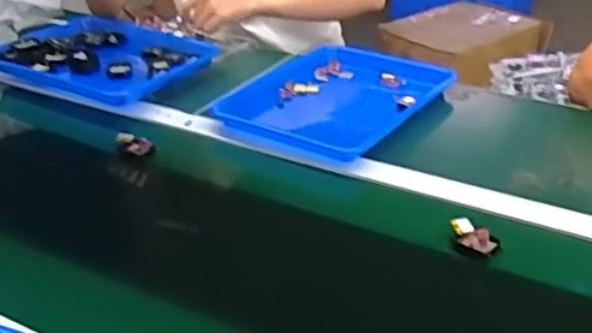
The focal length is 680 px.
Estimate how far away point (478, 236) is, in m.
0.726
